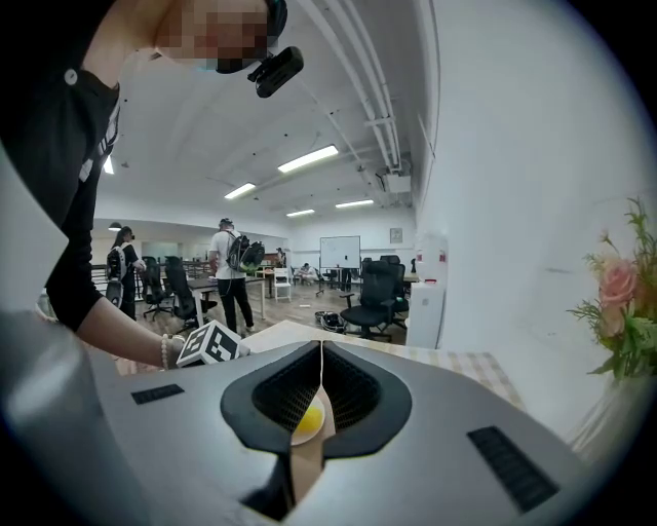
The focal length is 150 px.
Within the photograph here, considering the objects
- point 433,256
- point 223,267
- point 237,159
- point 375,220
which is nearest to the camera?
point 433,256

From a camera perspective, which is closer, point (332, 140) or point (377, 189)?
point (332, 140)

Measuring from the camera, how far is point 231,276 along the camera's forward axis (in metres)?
1.560

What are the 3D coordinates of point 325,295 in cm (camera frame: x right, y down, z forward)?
(-6.6, 66.1, 350.4)

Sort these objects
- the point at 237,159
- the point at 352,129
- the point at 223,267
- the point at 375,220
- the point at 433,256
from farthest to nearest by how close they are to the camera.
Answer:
the point at 375,220 → the point at 237,159 → the point at 352,129 → the point at 223,267 → the point at 433,256

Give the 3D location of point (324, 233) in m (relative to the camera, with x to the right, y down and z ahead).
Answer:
(-0.111, -0.917, 4.314)

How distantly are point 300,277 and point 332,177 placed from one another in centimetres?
258.7

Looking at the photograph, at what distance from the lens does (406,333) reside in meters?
1.678

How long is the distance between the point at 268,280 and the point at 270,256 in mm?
651

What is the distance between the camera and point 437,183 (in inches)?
42.21

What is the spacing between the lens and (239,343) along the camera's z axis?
0.263 meters

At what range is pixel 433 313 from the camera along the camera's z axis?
1.021 metres

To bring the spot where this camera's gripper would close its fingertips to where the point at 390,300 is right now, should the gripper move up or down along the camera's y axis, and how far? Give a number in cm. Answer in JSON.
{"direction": "down", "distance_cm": 27.1}

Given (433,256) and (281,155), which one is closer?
(433,256)

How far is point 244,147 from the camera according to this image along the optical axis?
2.042 metres

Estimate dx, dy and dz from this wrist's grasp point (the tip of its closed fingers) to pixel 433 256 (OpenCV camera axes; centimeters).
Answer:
(80.2, -12.9, 94.4)

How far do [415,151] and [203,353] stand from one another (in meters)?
2.804

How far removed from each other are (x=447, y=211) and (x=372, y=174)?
7.682 feet

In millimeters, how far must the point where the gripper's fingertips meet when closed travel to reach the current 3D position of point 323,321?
2002

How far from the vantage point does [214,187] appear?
3.050m

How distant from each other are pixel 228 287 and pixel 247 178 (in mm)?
2628

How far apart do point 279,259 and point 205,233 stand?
2.095 m

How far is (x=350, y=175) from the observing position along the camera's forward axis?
9.342 feet

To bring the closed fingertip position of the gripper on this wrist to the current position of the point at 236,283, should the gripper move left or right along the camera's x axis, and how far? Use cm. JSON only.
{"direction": "left", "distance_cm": 105.3}

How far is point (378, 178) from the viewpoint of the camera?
2433mm

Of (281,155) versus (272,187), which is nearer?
(281,155)

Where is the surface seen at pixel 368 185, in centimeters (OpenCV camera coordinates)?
(86.7, -179.2, 316.7)
